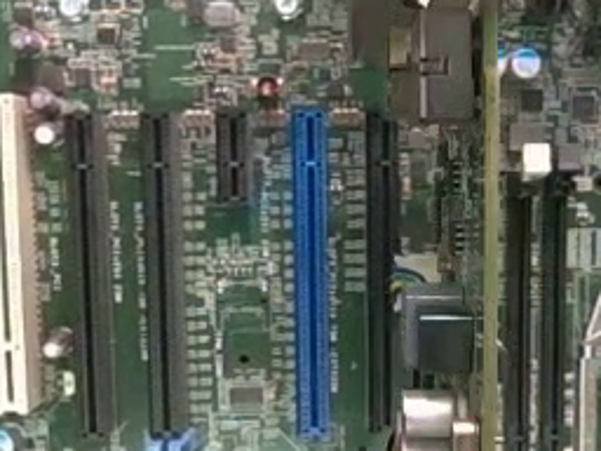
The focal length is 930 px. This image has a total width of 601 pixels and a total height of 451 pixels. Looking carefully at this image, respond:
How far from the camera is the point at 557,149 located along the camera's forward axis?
25.6 cm

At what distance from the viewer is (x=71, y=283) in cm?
26.3

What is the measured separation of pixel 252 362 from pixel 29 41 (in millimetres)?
107

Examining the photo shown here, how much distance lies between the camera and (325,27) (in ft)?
0.85

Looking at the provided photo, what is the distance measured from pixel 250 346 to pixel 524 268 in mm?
81

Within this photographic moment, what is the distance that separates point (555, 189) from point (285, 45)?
0.275 feet

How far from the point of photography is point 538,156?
241mm

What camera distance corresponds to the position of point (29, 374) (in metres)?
0.26

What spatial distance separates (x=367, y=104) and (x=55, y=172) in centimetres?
8.8

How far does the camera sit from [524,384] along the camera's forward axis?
0.854 ft

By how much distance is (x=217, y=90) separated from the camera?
26.1 cm

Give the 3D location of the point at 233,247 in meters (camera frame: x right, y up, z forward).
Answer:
(-0.018, -0.006, 0.263)

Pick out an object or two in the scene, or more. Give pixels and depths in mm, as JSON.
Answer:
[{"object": "green motherboard", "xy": [228, 306], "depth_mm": 263}]

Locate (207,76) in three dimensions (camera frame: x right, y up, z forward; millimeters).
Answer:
(-25, 41, 261)

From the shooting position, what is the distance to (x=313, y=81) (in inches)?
10.23
